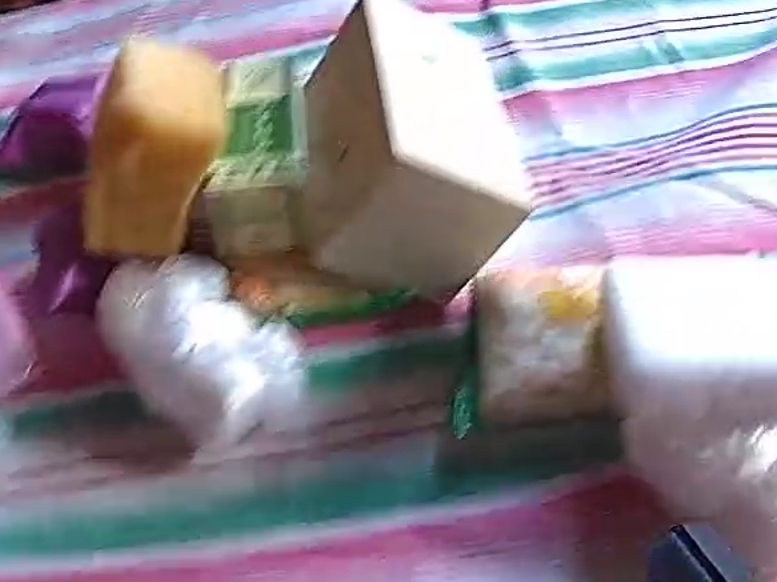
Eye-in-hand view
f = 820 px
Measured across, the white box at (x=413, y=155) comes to 7.0 cm.
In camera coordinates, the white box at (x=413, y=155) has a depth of 23.2 cm.
